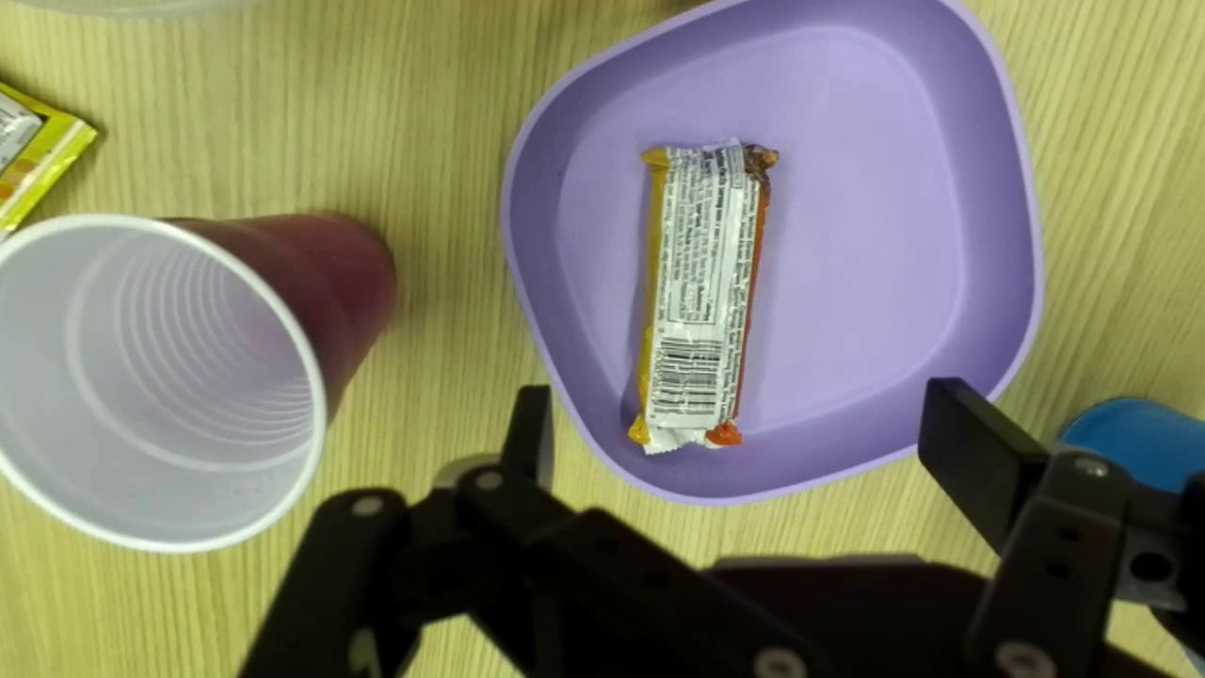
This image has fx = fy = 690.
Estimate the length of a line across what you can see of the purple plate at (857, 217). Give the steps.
Real size ≈ 18.5 cm
Opposite edges: (527, 318), (1028, 161)
Size in pixels = sqrt((1028 - 527)^2 + (318 - 161)^2) = 525 px
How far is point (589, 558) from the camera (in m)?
0.086
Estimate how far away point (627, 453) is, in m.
0.286
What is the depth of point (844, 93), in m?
0.258
